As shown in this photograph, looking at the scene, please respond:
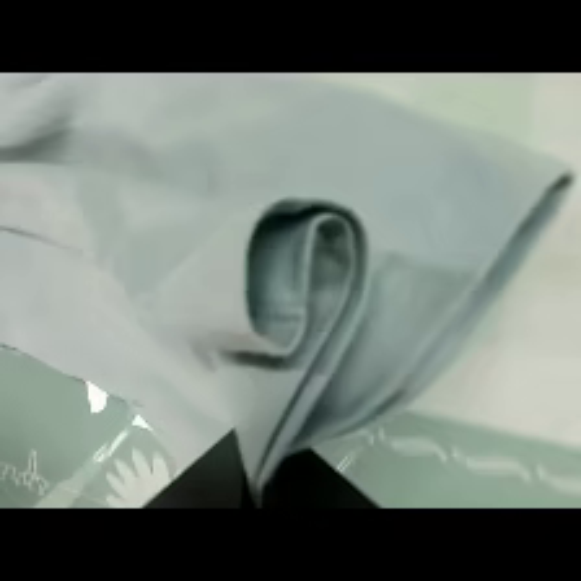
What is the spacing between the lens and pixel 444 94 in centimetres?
21.8

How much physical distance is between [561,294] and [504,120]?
69 mm

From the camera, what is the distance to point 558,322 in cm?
23.3

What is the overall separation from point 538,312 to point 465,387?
45 mm

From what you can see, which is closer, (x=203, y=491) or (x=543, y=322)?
(x=203, y=491)

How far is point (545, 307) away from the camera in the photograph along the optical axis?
23.1 centimetres

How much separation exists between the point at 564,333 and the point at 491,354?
2.8cm

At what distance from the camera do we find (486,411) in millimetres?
258

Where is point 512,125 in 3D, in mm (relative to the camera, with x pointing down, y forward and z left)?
(-70, 211, -92)

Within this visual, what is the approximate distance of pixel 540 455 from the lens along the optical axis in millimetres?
258

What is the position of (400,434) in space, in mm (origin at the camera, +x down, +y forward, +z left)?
(53, 280, -70)

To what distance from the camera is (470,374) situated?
25.4 centimetres

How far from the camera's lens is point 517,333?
240mm

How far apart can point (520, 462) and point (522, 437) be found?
13mm

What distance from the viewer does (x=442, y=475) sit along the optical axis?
11.01 inches

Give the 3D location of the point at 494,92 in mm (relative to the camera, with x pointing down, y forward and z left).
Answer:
(-81, 209, -85)

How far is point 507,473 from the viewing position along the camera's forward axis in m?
0.26

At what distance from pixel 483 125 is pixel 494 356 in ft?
0.30

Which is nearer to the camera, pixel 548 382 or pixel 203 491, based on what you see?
pixel 203 491

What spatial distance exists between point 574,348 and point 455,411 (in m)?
0.06
